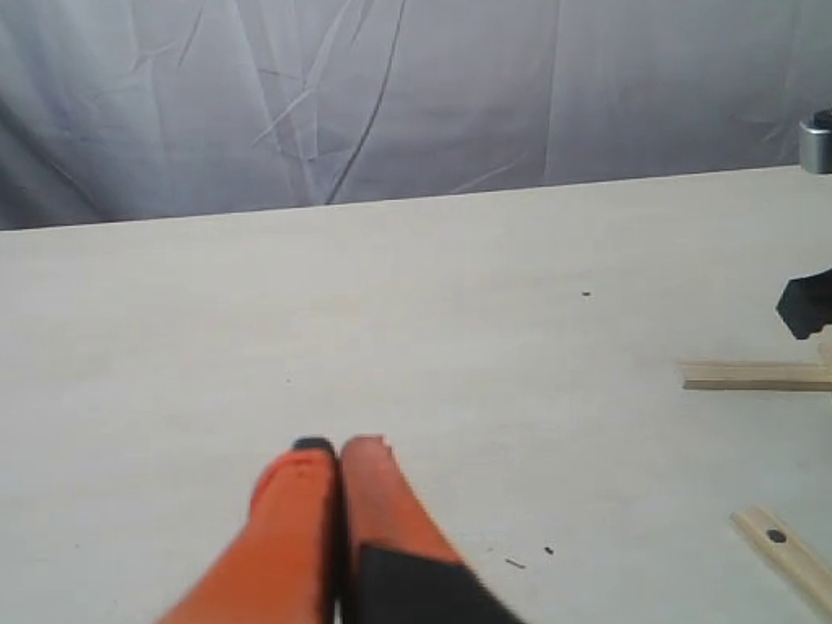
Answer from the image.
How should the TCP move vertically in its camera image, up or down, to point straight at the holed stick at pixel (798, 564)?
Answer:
Down.
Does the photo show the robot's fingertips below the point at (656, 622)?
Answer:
No.
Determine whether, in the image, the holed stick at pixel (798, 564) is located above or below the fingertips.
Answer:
Below.
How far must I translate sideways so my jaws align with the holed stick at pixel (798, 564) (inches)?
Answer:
Right 7.7 in.
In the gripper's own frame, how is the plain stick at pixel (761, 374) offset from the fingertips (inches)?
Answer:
Right 9.5 in; down 5.5 in; forward 12.2 in.
